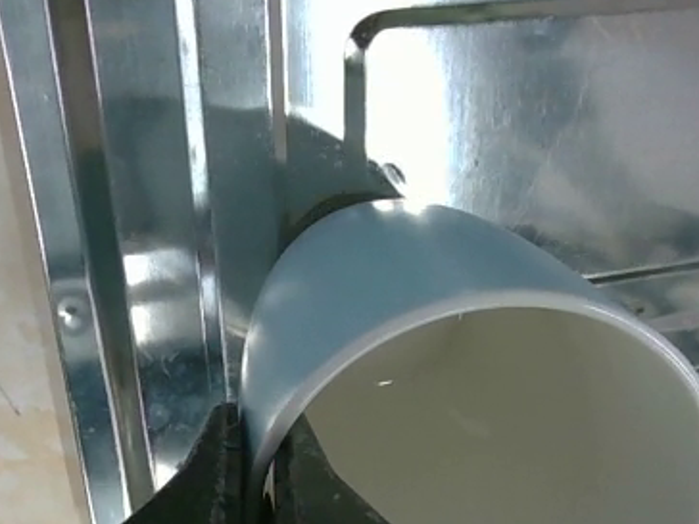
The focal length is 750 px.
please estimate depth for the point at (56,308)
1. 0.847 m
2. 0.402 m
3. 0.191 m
3. 0.191 m
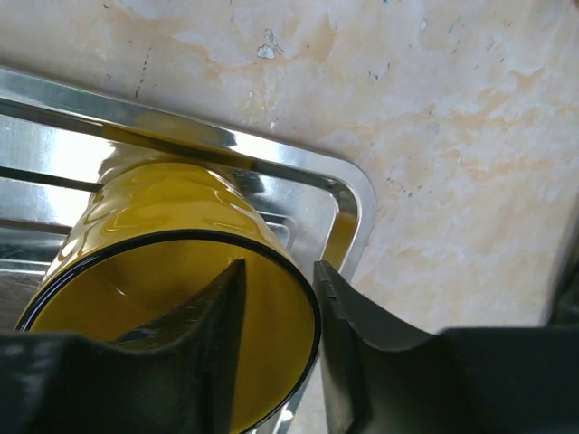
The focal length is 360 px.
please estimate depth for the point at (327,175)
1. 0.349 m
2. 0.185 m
2. 0.185 m
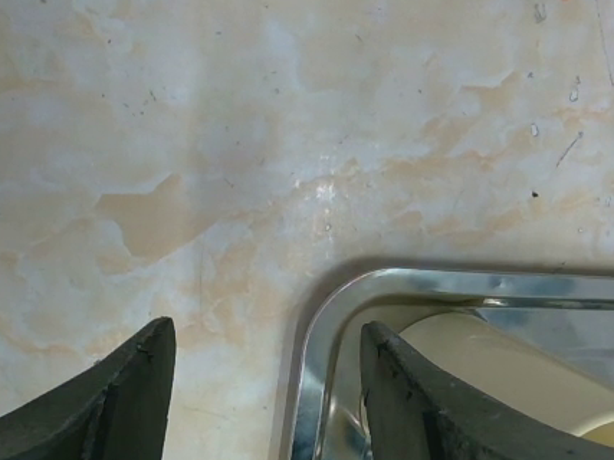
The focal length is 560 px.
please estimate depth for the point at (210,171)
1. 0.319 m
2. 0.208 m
2. 0.208 m
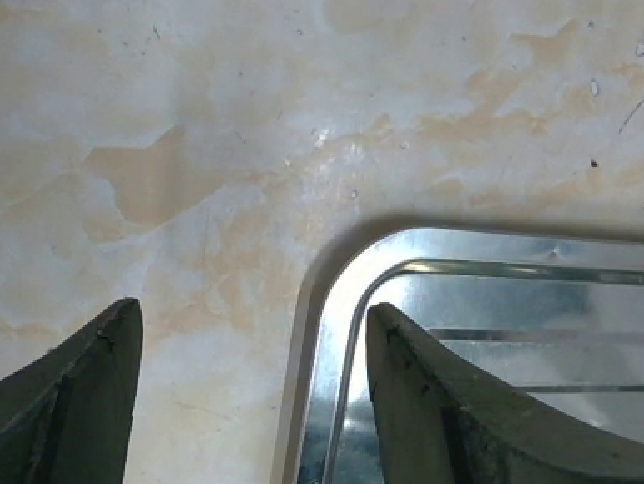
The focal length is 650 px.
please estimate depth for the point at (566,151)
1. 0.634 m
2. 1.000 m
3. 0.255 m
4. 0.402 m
3. 0.255 m
